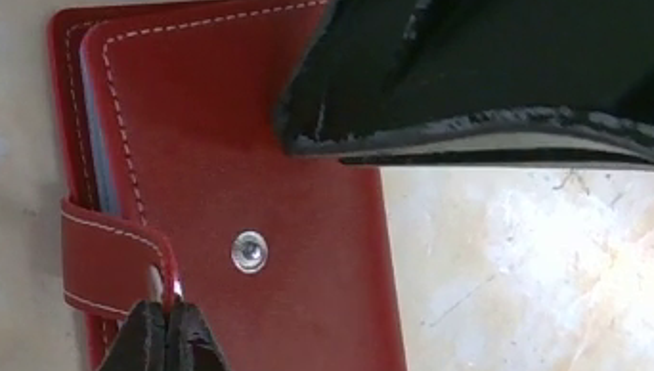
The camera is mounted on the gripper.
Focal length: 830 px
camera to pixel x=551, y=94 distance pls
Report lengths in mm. 123
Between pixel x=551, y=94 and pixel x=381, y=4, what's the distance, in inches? 1.6
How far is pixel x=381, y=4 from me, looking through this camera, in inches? 6.0
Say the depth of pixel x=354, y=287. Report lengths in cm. 19.7
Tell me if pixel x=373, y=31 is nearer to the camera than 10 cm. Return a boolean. False
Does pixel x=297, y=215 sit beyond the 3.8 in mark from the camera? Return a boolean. True
